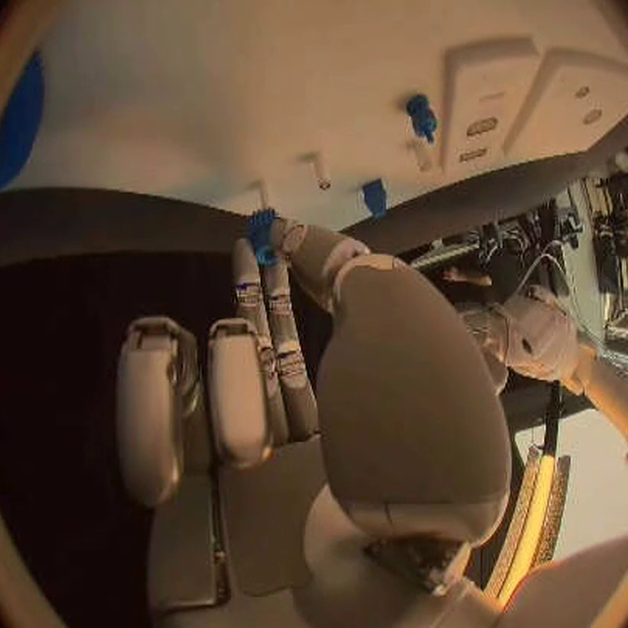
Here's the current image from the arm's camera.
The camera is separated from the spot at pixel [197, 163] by 9.5cm.
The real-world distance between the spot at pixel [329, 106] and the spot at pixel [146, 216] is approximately 14.4cm.
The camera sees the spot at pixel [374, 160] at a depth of 13.9cm.
